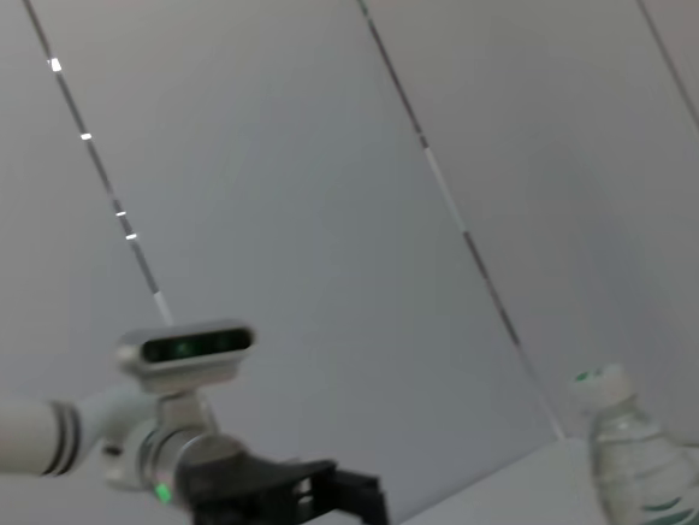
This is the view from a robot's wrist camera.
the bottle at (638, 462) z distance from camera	41 cm
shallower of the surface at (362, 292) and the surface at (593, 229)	The surface at (593, 229)
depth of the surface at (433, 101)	93 cm
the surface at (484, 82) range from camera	83 cm
